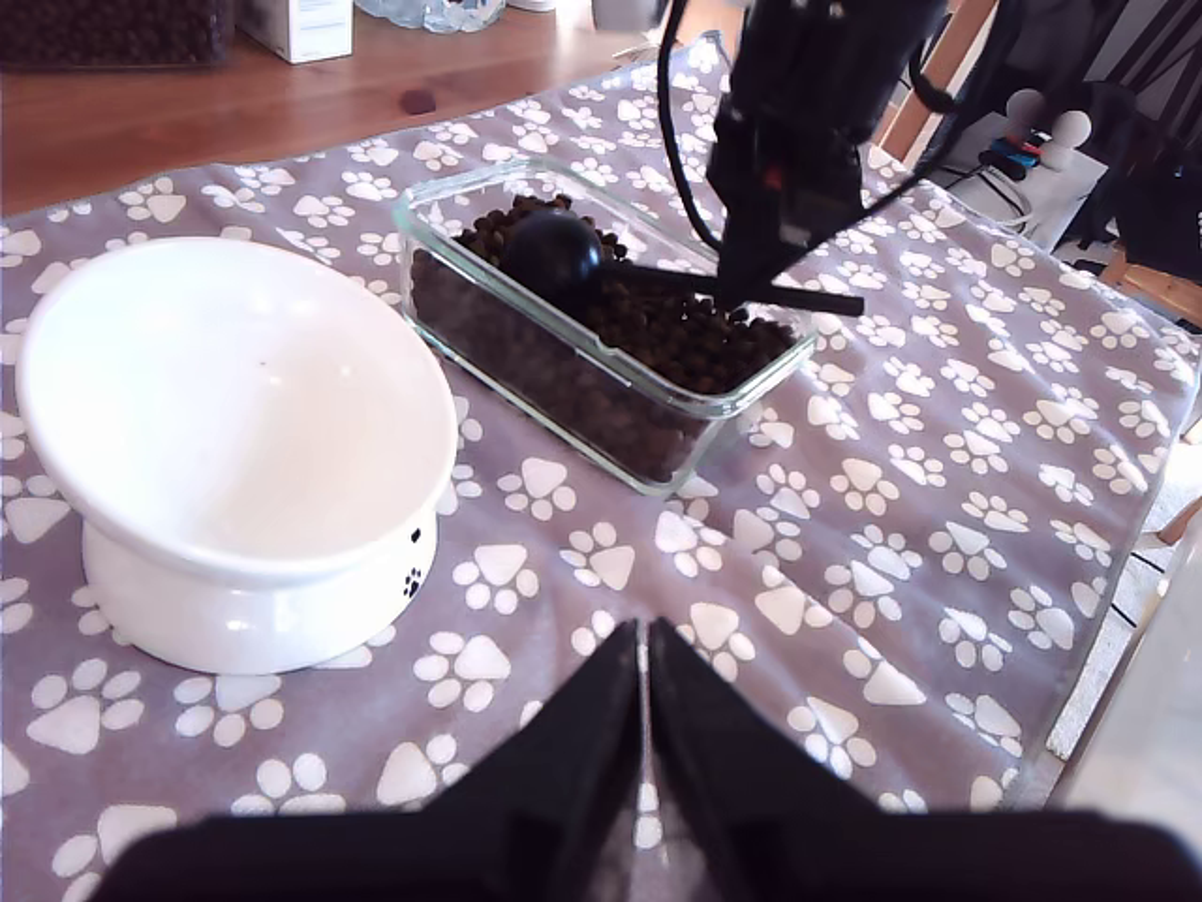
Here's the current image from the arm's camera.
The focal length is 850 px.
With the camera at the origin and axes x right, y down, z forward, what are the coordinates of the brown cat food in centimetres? 3.5, -5.9, 40.6
